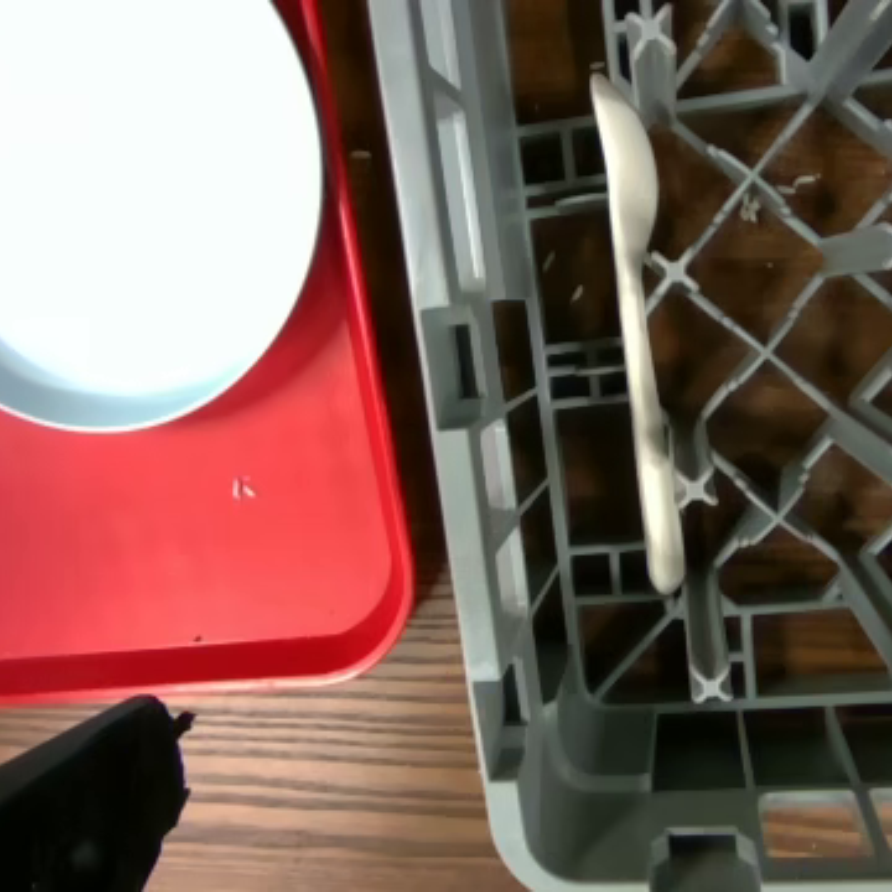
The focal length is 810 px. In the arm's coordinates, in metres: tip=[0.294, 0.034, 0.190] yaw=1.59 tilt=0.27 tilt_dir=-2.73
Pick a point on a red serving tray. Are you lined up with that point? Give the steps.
Red serving tray: pixel (73, 568)
Spot straight below the gripper: (618, 447)
Gap right in the picture ~ -0.223 m
Gap up in the picture ~ -0.058 m
Picture right, in the arm's axes = (cos(yaw), sin(yaw)) = (cos(1.59), sin(1.59)) = (-0.019, 1.000)
Picture up, in the arm's axes = (-sin(yaw), cos(yaw)) = (-1.000, -0.019)
Move = gap right * picture right + gap up * picture up = -0.223 * (-0.019, 1.000) + (-0.058) * (-1.000, -0.019) = (0.062, -0.222) m
Target = tip + move = (0.294, 0.034) + (0.062, -0.222) = (0.356, -0.188) m
Length of the move = sqrt(0.062**2 + (-0.222)**2) = 0.230 m
Lined up (within 0.02 m)? 0.230 >= 0.02, so no
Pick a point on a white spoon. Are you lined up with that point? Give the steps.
White spoon: pixel (628, 152)
Spot straight below the gripper: (618, 447)
Gap right in the picture ~ 0.004 m
Gap up in the picture ~ 0.089 m
Picture right, in the arm's axes = (cos(yaw), sin(yaw)) = (cos(1.59), sin(1.59)) = (-0.019, 1.000)
Picture up, in the arm's axes = (-sin(yaw), cos(yaw)) = (-1.000, -0.019)
Move = gap right * picture right + gap up * picture up = 0.004 * (-0.019, 1.000) + 0.089 * (-1.000, -0.019) = (-0.089, 0.002) m
Target = tip + move = (0.294, 0.034) + (-0.089, 0.002) = (0.205, 0.036) m
Length of the move = sqrt((-0.089)**2 + 0.002**2) = 0.089 m
Lined up (within 0.02 m)? 0.089 >= 0.02, so no
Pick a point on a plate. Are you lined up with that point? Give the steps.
Plate: pixel (78, 149)
Spot straight below the gripper: (618, 447)
Gap right in the picture ~ -0.200 m
Gap up in the picture ~ 0.105 m
Picture right, in the arm's axes = (cos(yaw), sin(yaw)) = (cos(1.59), sin(1.59)) = (-0.019, 1.000)
Picture up, in the arm's axes = (-sin(yaw), cos(yaw)) = (-1.000, -0.019)
Move = gap right * picture right + gap up * picture up = -0.200 * (-0.019, 1.000) + 0.105 * (-1.000, -0.019) = (-0.101, -0.202) m
Target = tip + move = (0.294, 0.034) + (-0.101, -0.202) = (0.193, -0.168) m
Length of the move = sqrt((-0.101)**2 + (-0.202)**2) = 0.226 m
Lined up (within 0.02 m)? 0.226 >= 0.02, so no
